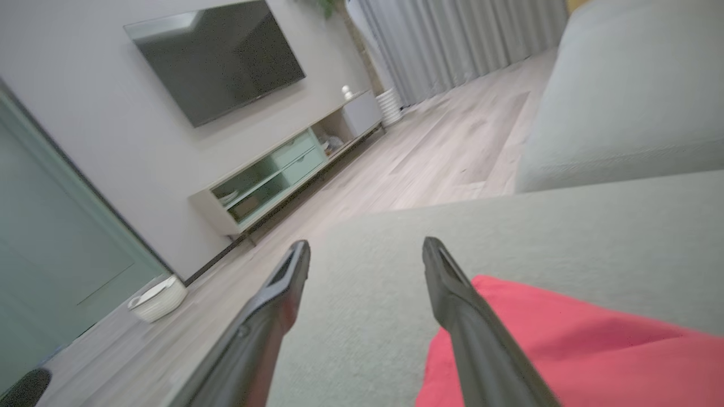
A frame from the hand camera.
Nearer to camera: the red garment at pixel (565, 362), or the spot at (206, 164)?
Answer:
The red garment at pixel (565, 362) is closer.
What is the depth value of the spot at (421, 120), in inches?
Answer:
It's 108.9 in away.
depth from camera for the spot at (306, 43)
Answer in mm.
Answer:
I'd say 2755 mm.
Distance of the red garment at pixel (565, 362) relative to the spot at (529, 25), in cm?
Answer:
Close to 363.8 cm.
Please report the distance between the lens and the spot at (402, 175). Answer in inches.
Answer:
67.7 in from the camera.
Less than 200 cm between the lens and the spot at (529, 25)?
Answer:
No
